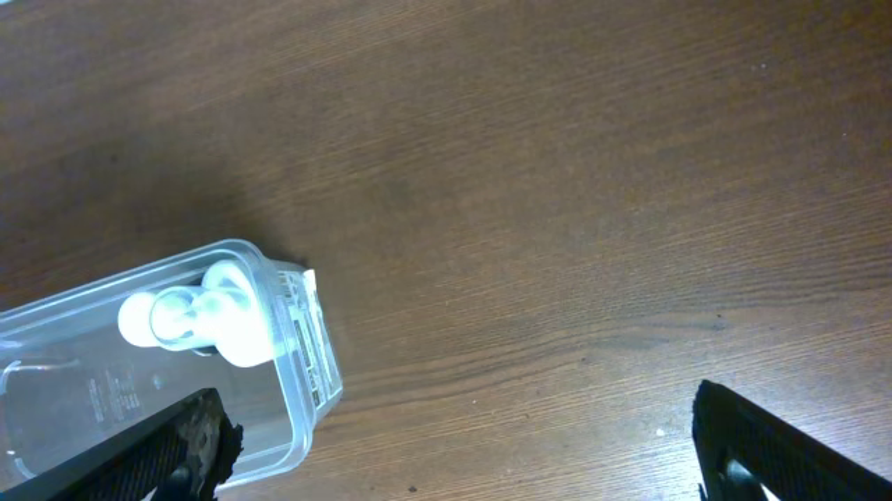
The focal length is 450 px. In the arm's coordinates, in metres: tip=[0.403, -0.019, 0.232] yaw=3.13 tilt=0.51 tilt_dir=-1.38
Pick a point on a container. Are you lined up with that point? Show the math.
Container: at (85, 383)
Spot straight below the gripper: (478, 319)
Offset right in the picture ≈ -0.322 m
Offset up in the picture ≈ -0.059 m
Picture right, in the arm's axes = (cos(yaw), sin(yaw)) = (cos(3.13), sin(3.13)) = (-1.000, 0.012)
Picture up, in the arm's axes = (-sin(yaw), cos(yaw)) = (-0.012, -1.000)
Move = offset right × picture right + offset up × picture up = -0.322 × (-1.000, 0.012) + (-0.059) × (-0.012, -1.000) = (0.323, 0.055) m
Goal = tip + move = (0.403, -0.019) + (0.323, 0.055) = (0.726, 0.036) m
Distance to move = √(0.323² + 0.055²) = 0.328 m
Lined up (within 0.02 m)? 0.328 ≥ 0.02, so no
